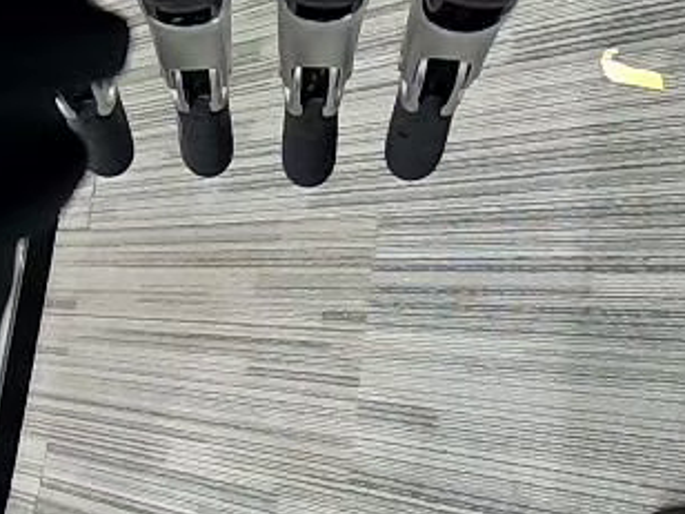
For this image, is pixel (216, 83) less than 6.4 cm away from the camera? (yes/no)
no
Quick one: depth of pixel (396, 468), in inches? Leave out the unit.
26.9
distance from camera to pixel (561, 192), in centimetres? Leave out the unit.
68.7
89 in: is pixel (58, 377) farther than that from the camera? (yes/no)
no
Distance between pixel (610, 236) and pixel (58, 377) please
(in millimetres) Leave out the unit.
715
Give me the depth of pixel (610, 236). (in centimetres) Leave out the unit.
65.7
